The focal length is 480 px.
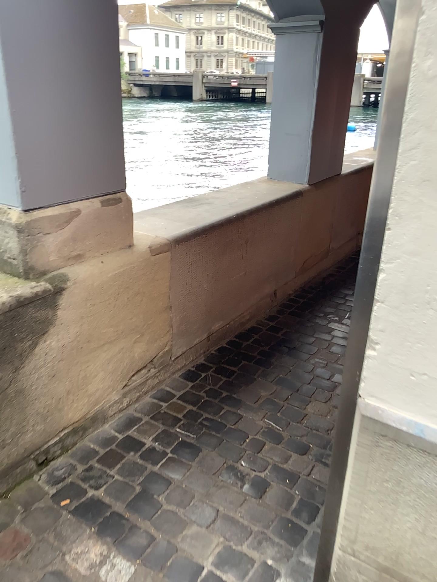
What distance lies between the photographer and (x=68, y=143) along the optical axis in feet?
5.33

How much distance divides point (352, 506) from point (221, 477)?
2.51ft

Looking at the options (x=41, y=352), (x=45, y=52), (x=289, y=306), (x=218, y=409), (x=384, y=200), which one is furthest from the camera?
(x=289, y=306)

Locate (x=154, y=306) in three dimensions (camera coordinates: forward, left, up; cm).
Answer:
(211, 27, -10)

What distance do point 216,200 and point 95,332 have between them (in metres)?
1.17

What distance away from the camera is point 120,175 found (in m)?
1.85

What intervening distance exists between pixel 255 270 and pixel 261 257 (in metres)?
0.09

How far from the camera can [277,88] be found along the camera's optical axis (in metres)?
3.01

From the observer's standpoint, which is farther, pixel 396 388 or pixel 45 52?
pixel 45 52

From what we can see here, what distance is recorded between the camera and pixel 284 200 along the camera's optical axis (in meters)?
2.86

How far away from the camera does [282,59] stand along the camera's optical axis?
2947mm

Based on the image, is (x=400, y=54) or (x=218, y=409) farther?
(x=218, y=409)

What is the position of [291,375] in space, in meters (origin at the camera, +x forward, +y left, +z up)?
(2.35, -0.36, -0.44)

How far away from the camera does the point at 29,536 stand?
1483mm

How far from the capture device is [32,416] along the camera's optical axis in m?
1.65

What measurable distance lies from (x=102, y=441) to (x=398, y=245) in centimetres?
145

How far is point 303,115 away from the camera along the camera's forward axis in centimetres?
306

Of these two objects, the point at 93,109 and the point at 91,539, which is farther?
the point at 93,109

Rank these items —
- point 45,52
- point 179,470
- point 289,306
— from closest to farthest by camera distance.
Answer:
1. point 45,52
2. point 179,470
3. point 289,306

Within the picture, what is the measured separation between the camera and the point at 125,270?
74.8 inches

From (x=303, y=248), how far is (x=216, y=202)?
0.88 metres

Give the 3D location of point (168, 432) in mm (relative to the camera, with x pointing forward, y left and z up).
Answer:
(1939, 197, -590)

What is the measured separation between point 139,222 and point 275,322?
109cm
